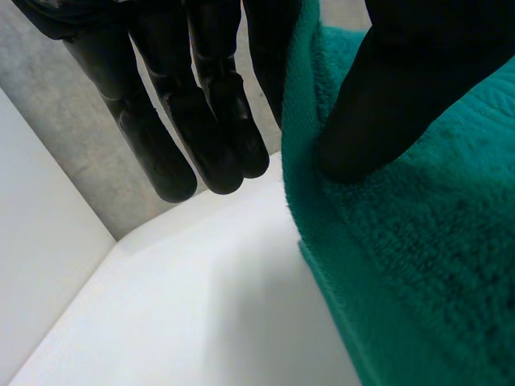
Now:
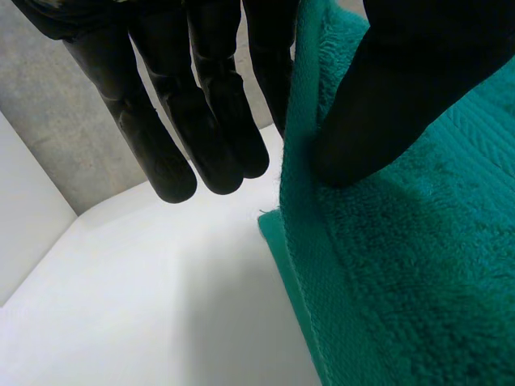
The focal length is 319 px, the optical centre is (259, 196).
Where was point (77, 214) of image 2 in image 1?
[116, 240]
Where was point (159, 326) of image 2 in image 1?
[196, 368]
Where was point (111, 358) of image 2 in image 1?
out of view
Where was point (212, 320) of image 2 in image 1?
[255, 362]
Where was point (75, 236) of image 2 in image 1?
[114, 263]
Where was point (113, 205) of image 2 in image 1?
[150, 229]
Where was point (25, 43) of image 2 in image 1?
[64, 78]
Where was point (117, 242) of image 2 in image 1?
[153, 268]
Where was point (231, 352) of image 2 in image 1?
out of view
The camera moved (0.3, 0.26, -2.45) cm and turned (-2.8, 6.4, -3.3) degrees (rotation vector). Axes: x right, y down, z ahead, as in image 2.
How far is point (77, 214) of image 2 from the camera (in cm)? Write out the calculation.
Same point in image 1: (116, 240)
Lens distortion: small
Without the rotation = (116, 240) rotated by (2.8, -6.4, 3.3) degrees = (70, 217)
Parallax in x = 70 - 77 = -7 px, too small to triangulate
Estimated depth: about 58.0 cm
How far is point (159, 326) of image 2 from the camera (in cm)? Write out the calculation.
Same point in image 1: (196, 368)
Lens distortion: small
Without the rotation = (196, 368) rotated by (2.8, -6.4, 3.3) degrees = (151, 348)
Parallax in y = 348 - 326 = 22 px
Pixels from centre = 348 - 196 = 152 px
Depth = (focal length * move down - pixels from centre * move ahead) / parallax = (319 * 0.26 - 152 * (-2.45)) / 22 = (82.94 - (-372.4)) / 22 = 455.34 / 22 = 20.7 cm
